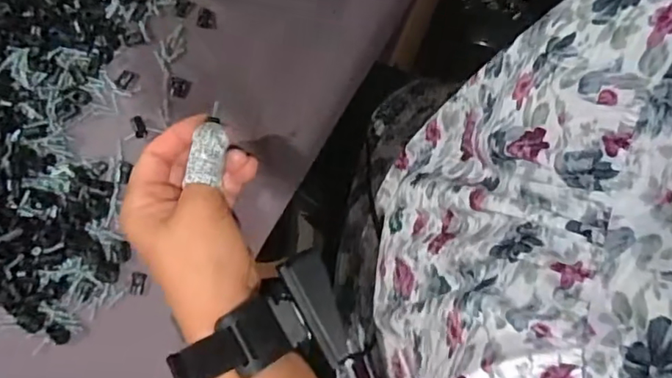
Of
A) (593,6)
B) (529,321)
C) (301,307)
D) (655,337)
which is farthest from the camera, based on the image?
(301,307)

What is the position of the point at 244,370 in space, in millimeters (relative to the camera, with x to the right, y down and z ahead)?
(-48, 95, 292)

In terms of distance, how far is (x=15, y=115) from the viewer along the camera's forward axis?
1.255ft

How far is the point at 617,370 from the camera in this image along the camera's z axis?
16.9cm

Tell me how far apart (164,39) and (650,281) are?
35.5 centimetres

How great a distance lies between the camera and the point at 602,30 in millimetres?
219

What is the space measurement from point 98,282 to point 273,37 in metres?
0.21

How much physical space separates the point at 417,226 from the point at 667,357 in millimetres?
171

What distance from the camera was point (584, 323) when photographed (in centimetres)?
18.3

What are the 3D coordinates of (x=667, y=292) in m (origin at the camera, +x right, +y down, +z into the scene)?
(0.104, 0.032, 0.166)

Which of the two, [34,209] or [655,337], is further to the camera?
[34,209]

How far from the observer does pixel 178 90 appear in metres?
0.39

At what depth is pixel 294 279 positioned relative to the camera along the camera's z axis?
333 mm

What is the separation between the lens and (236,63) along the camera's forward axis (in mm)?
401

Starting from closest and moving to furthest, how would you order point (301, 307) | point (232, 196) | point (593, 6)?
point (593, 6)
point (301, 307)
point (232, 196)

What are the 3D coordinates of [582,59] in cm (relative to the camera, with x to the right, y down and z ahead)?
(10.5, -5.5, 22.0)

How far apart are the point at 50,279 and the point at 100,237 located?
0.04 metres

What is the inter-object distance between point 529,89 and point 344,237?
0.26 metres

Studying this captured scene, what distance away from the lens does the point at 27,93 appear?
386 millimetres

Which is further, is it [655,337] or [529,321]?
[529,321]

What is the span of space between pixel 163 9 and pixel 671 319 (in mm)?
380

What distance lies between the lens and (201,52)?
0.40 metres

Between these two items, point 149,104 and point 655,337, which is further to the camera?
point 149,104
